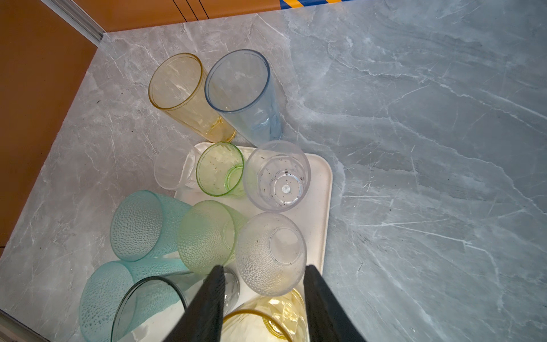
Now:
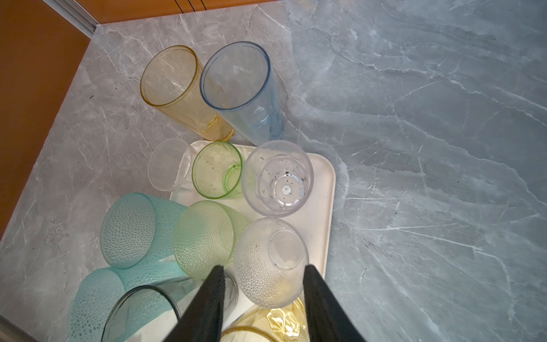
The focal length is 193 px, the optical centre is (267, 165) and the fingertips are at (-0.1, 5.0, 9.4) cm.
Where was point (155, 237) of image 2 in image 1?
[161, 232]
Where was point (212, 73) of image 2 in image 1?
[216, 79]
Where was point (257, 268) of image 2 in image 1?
[258, 262]
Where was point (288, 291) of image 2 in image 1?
[287, 282]
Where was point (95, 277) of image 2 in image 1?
[104, 270]
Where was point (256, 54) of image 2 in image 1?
[257, 61]
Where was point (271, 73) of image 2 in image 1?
[271, 78]
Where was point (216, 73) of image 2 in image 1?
[219, 79]
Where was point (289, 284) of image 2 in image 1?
[288, 276]
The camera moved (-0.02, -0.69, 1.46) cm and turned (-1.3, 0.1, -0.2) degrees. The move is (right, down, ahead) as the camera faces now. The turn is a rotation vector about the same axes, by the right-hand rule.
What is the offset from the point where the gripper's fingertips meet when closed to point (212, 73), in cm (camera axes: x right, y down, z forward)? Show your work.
In image 1: (216, 79)
Lens distortion: small
With the camera's turn undone = (216, 79) rotated by (1.3, -0.1, 0.2) degrees = (215, 73)
Parallax in x = 215 - 212 = 3 px, too small to triangulate
Estimated depth ≈ 23.1 cm
Right of the camera ≈ -6.5 cm
Down from the camera ≈ -10.3 cm
Offset = (right, down, depth) - fingertips = (-6.5, -10.3, 23.1) - (-0.1, 5.0, 9.4) = (-6.4, -15.3, 13.7) cm
Would the fingertips close on that exact spot? no
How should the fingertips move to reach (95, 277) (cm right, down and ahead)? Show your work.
In image 1: (104, 270)
Lens distortion: small, but non-square pixels can throw off triangulation
Estimated depth ≈ 21.5 cm
Right of the camera ≈ -19.2 cm
Down from the camera ≈ 11.8 cm
Offset = (right, down, depth) - fingertips = (-19.2, 11.8, 21.5) - (-0.1, 5.0, 9.4) = (-19.1, 6.8, 12.1) cm
Would the fingertips close on that exact spot? no
